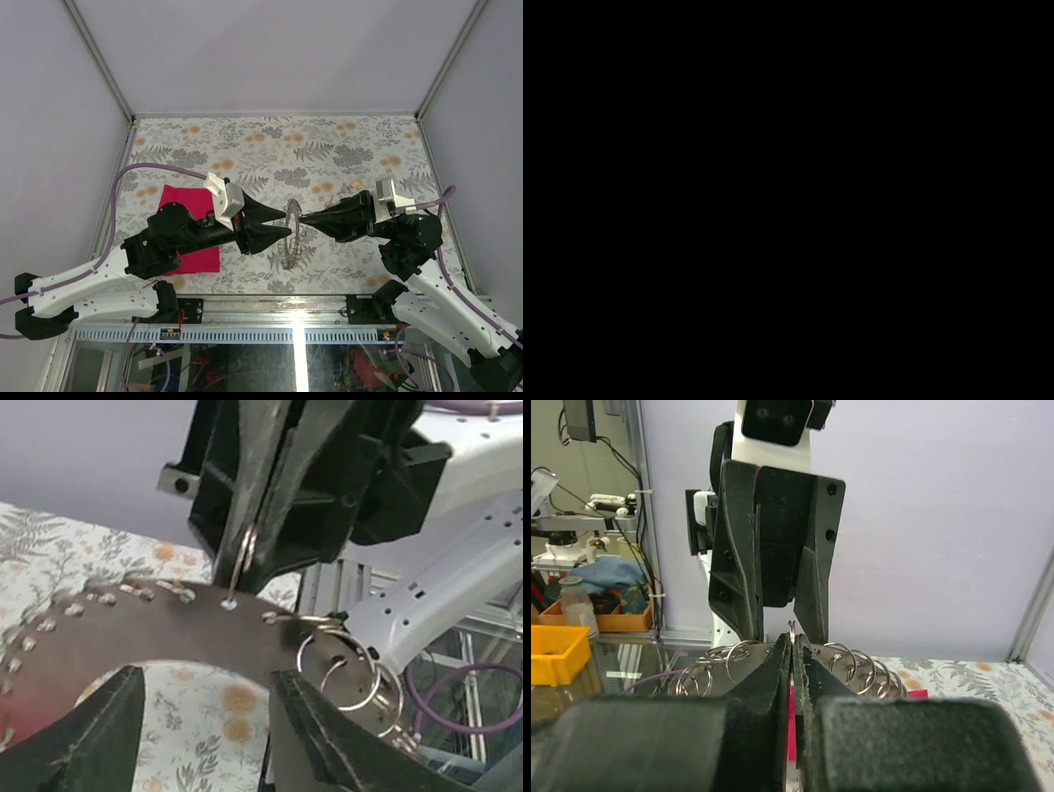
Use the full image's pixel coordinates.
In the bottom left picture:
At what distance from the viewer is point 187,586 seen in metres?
0.153

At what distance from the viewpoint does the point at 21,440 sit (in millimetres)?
802

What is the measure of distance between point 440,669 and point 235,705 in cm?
27.3

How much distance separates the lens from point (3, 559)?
2.380ft

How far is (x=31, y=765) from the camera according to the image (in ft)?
0.262

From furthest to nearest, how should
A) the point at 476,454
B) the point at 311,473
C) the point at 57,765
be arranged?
the point at 476,454 → the point at 311,473 → the point at 57,765

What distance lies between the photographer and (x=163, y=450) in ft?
2.550

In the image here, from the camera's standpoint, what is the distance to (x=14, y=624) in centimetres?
64.8

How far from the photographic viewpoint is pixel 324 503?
8.47 inches

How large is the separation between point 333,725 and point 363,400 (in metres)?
0.142

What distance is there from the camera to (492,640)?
0.811m

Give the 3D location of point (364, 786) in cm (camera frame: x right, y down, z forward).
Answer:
(1.3, 2.5, 7.6)

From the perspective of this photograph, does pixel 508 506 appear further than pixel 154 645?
Yes

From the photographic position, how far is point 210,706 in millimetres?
613

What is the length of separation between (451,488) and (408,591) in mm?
151

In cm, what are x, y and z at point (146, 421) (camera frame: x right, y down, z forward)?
(-15.2, -23.0, 75.6)

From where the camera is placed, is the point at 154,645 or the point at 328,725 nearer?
the point at 328,725

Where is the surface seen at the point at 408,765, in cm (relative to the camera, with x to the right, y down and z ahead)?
(2.1, 2.5, 8.5)

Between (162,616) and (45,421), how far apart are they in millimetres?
722

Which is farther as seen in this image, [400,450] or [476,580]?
[476,580]

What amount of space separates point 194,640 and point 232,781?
428mm

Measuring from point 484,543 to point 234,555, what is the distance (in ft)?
1.278

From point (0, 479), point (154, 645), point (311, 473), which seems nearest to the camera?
point (154, 645)
